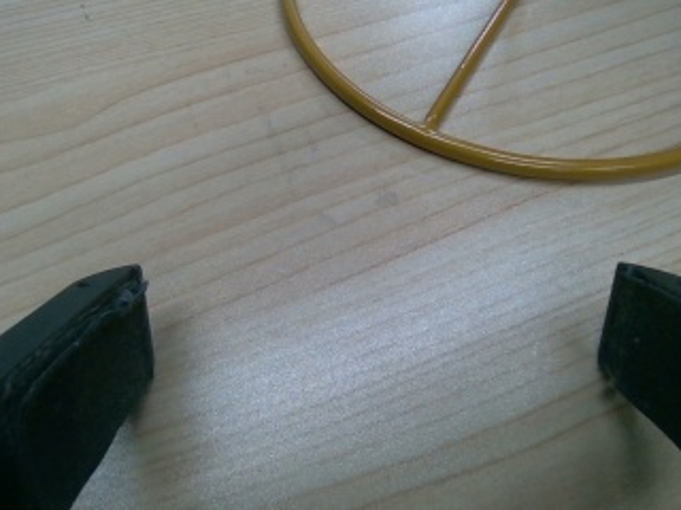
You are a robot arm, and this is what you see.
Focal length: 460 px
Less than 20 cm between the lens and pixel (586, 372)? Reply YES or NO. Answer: YES
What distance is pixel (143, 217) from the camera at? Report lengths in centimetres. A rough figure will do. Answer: 12 cm
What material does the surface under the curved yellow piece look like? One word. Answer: Wood
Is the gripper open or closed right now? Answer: The gripper is open, with its two fingers apart.
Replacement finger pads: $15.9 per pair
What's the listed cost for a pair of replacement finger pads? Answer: $15.9 per pair
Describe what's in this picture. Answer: Two dark gripper fingers reach in from the left and right over a pale wood-grain surface, with part of a mustard-yellow ring with a straight bar joined to it at the top.
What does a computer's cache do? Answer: It keeps frequently used data close at hand so it can be fetched faster.
